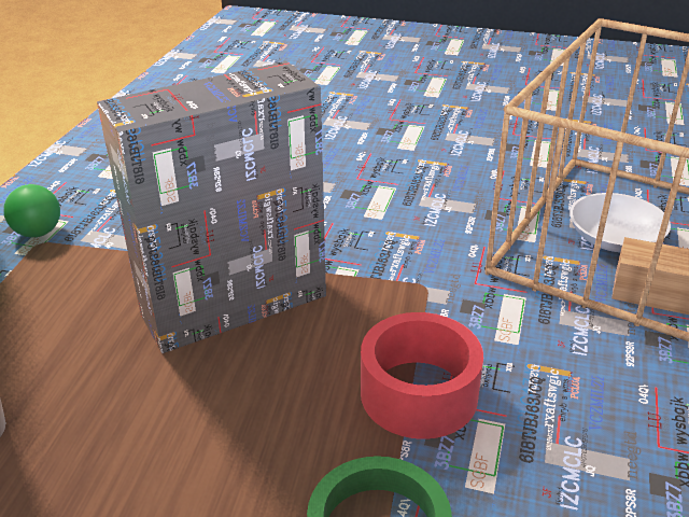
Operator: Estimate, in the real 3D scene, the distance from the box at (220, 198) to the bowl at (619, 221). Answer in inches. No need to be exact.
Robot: 18 inches
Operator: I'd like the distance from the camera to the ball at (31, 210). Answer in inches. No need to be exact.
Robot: 32 inches
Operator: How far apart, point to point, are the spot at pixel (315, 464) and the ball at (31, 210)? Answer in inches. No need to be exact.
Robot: 17 inches
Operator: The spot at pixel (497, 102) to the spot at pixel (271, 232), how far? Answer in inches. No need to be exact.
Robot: 22 inches
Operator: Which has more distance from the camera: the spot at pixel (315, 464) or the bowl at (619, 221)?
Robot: the bowl at (619, 221)
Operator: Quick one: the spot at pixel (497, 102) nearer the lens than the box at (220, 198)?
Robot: no
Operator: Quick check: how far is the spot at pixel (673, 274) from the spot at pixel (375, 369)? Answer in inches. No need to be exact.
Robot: 12 inches
